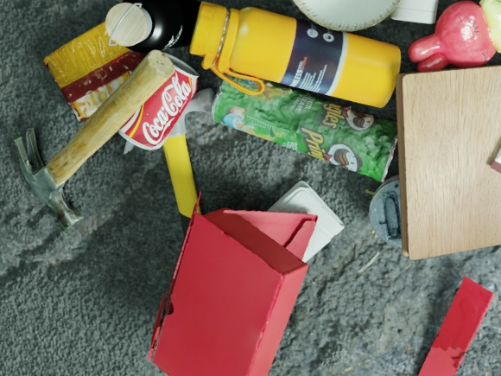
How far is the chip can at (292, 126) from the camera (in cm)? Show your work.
Edge pixels: (216, 91), (393, 157)
Physical size across the view ≈ 22.5 cm
Apparent size = √((393 − 216)² + (157 − 91)²) = 189 px
Focal length ≈ 790 px
Depth = focal length × physical size / apparent size = 790 × 22.5 / 189 = 94.0 cm
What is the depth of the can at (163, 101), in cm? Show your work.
Edge pixels: (181, 61), (126, 151)
Physical size across the view ≈ 12.6 cm
Apparent size = √((181 − 126)² + (151 − 61)²) = 105 px
Depth = focal length × physical size / apparent size = 790 × 12.6 / 105 = 94.8 cm
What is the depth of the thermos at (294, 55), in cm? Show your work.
Edge pixels: (194, 30), (395, 80)
Physical size across the view ≈ 23.6 cm
Apparent size = √((395 − 194)² + (80 − 30)²) = 207 px
Depth = focal length × physical size / apparent size = 790 × 23.6 / 207 = 90.1 cm
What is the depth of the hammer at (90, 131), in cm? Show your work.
Edge pixels: (20, 169), (174, 70)
Physical size across the view ≈ 21.2 cm
Apparent size = √((174 − 20)² + (169 − 70)²) = 183 px
Depth = focal length × physical size / apparent size = 790 × 21.2 / 183 = 91.5 cm
